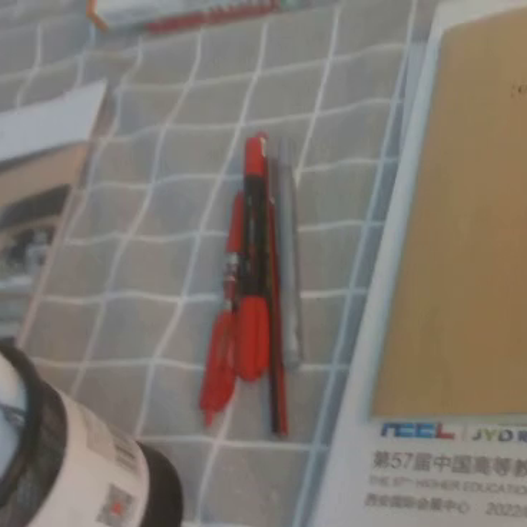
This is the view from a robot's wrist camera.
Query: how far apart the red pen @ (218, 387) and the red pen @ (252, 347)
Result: 2.4 cm.
